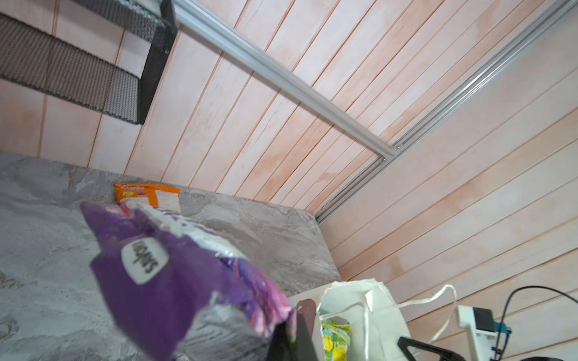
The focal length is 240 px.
Q: Work out how far pixel (365, 339) is from the camera's viewpoint.
A: around 16.1 inches
Q: Is pixel (256, 359) further away from the camera than pixel (111, 50)? Reply YES or NO.
A: NO
Q: Which object has the greater depth, pixel (517, 78) or pixel (402, 2)?
A: pixel (517, 78)
Q: How far is pixel (111, 50) located from pixel (270, 54)?
A: around 10.2 inches
Q: Camera distance of pixel (400, 92)?
A: around 25.8 inches
